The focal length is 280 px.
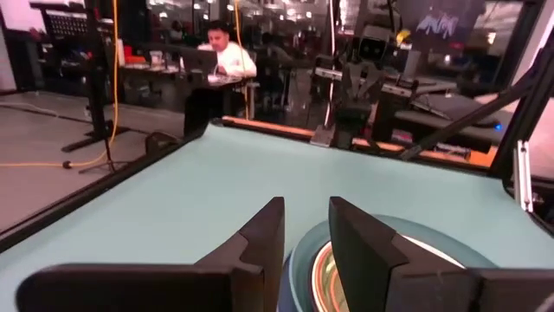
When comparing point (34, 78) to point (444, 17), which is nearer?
point (444, 17)

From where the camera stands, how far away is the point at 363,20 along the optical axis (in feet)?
1.605

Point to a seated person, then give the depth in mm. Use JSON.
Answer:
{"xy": [223, 56], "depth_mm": 2455}

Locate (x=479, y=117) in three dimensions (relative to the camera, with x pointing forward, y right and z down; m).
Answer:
(0.598, 0.432, -0.089)

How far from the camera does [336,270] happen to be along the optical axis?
297 mm

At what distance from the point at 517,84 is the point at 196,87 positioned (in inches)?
72.36

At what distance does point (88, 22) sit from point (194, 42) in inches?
56.08

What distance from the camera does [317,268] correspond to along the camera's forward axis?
0.966ft

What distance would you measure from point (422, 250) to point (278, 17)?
3385 millimetres

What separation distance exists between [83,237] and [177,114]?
367.2 centimetres

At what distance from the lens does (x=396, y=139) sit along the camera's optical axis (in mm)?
1007

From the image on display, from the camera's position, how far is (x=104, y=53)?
6.625 feet

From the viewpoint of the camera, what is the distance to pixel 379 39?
17.90 inches

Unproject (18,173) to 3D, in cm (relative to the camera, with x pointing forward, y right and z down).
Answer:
(205.5, -193.3, 10.9)

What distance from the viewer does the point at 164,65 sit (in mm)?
2299

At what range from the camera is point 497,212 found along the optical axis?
1.681 feet

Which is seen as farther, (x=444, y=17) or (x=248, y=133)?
(x=444, y=17)

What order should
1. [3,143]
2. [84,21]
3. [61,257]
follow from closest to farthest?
[61,257] → [84,21] → [3,143]
